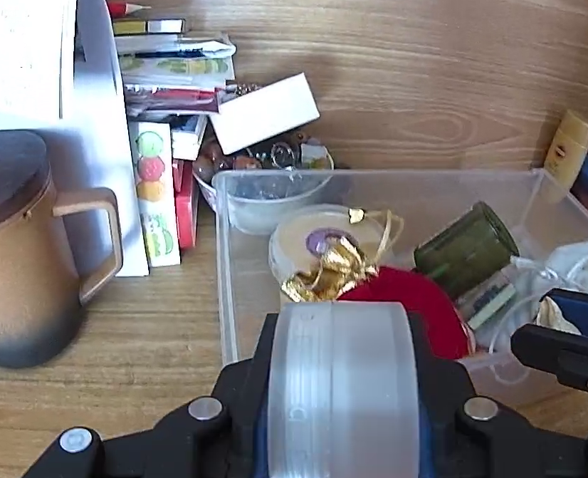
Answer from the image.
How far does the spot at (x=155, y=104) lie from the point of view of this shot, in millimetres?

237

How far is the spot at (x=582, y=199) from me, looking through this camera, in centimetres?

41.5

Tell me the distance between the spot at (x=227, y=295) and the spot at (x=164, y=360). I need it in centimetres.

8.6

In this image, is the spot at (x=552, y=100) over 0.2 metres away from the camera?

Yep.

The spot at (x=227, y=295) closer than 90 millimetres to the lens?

Nope.

